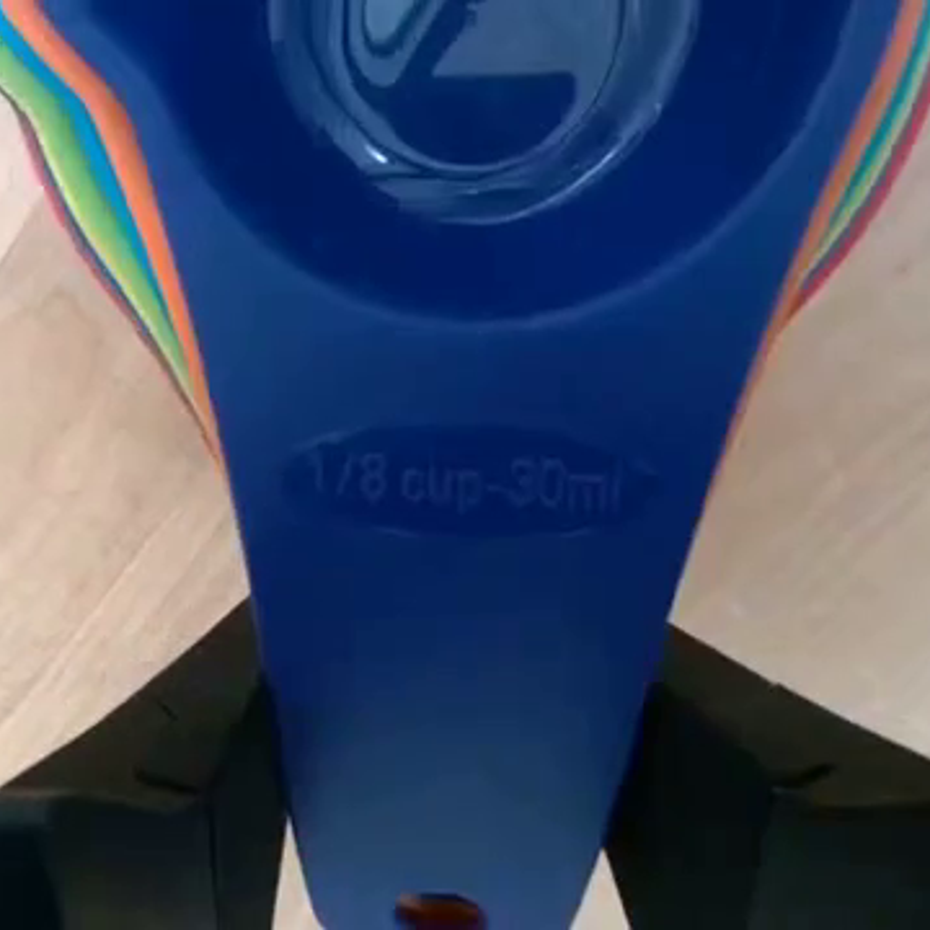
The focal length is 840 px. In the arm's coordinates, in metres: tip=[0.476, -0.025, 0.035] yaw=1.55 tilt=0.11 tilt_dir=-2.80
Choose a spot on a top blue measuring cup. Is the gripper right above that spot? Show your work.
Top blue measuring cup: pixel (471, 492)
Going straight down, the gripper lands at: (438, 619)
Offset right in the image ≈ 0.000 m
Offset up in the image ≈ 0.029 m
Image right, in the arm's axes = (cos(yaw), sin(yaw)) = (cos(1.55), sin(1.55)) = (0.021, 1.000)
Image up, in the arm's axes = (-sin(yaw), cos(yaw)) = (-1.000, 0.021)
Move = offset right × image right + offset up × image up = 0.000 × (0.021, 1.000) + 0.029 × (-1.000, 0.021) = (-0.029, 0.001) m
New position = tip + move = (0.476, -0.025) + (-0.029, 0.001) = (0.447, -0.024) m
Length of the move = √((-0.029)² + 0.001²) = 0.029 m
Lined up (within 0.02 m)? 0.029 ≥ 0.02, so no
